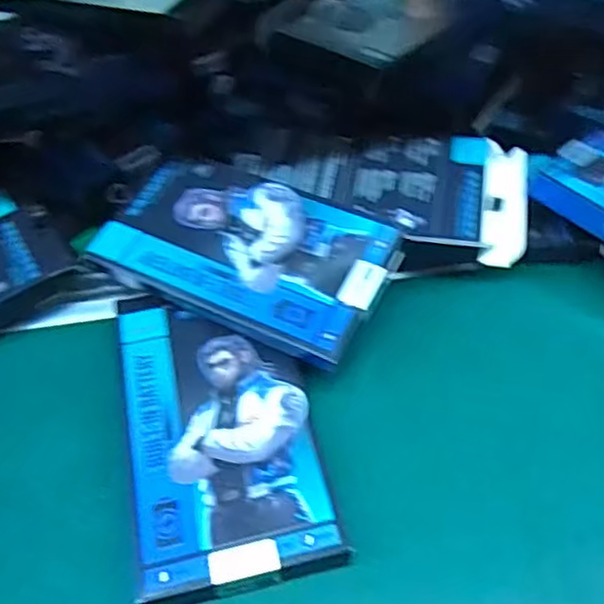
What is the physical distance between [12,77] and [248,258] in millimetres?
231

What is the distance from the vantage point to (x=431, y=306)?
416 millimetres

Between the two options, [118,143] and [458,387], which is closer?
[458,387]

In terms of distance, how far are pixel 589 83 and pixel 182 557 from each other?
44.9 cm

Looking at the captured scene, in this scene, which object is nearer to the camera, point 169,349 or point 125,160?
point 169,349

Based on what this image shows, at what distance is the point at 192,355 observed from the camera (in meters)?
0.379

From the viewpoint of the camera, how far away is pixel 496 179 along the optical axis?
0.447 metres

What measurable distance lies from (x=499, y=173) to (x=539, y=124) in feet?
0.309

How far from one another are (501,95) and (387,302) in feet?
0.746

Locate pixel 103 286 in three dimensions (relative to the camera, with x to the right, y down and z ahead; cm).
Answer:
(-12.7, -1.0, 44.2)

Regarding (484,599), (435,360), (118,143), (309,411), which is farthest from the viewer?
(118,143)

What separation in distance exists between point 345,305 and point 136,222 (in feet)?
0.462

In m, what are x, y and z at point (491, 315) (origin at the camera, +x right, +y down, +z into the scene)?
(0.114, 0.008, 0.414)

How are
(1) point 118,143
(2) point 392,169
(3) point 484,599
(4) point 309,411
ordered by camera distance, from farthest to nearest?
(1) point 118,143, (2) point 392,169, (4) point 309,411, (3) point 484,599

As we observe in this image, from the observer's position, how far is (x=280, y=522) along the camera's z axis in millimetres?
315

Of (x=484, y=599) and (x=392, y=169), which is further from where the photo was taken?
(x=392, y=169)

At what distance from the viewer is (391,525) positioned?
32.6 cm

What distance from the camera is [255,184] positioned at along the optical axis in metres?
0.425

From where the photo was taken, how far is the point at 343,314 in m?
0.368

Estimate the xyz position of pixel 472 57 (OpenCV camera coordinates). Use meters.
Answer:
(0.127, -0.182, 0.514)

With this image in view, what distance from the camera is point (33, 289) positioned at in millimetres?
400

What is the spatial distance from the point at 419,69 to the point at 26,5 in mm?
328

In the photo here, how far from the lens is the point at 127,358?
377 mm
